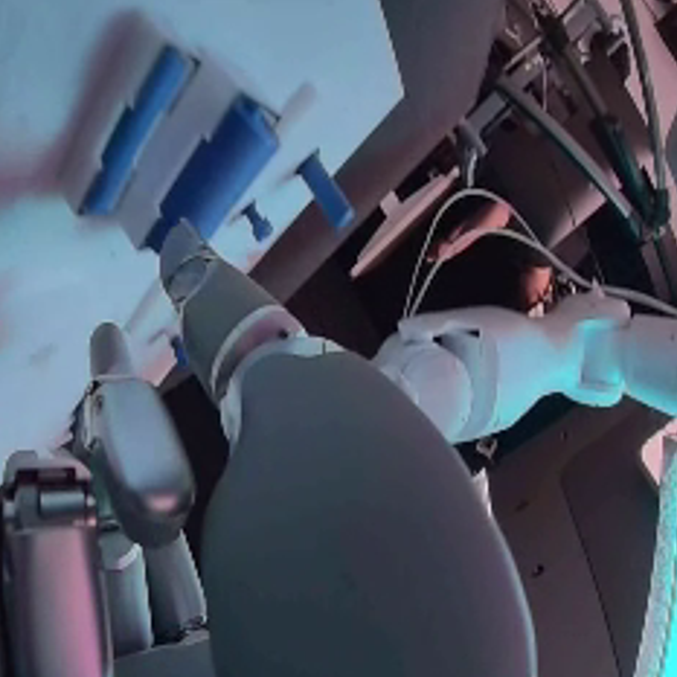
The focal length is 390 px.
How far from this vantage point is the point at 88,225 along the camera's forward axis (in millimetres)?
134

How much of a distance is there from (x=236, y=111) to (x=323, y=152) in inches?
6.71

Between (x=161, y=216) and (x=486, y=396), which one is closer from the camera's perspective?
(x=161, y=216)

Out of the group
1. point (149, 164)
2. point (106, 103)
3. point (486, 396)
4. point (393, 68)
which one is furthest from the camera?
point (486, 396)

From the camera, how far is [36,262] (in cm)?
11.9

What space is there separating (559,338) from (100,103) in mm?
550

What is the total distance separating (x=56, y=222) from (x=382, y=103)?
26.7cm

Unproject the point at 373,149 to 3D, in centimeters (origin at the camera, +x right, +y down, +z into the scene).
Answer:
(4.2, -15.8, 40.7)

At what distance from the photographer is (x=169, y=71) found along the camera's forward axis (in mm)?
94

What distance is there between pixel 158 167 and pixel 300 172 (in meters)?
0.145

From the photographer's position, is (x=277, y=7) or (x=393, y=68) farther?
(x=393, y=68)

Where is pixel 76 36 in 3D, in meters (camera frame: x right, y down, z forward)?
(-0.060, -0.065, 0.074)

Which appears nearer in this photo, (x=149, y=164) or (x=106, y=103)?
(x=106, y=103)

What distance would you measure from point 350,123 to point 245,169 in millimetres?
171

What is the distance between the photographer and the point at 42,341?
6.31 inches

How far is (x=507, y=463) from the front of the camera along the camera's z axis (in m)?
3.249

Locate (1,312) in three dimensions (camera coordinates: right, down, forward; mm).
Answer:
(-132, -13, 117)

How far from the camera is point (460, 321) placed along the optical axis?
44.3 centimetres

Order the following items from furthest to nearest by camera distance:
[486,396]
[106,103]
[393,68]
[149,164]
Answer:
1. [486,396]
2. [393,68]
3. [149,164]
4. [106,103]

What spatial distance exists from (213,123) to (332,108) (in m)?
0.139

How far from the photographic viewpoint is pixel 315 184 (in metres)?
0.254

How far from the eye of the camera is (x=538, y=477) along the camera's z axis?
112.28 inches

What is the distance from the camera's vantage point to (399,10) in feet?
0.680
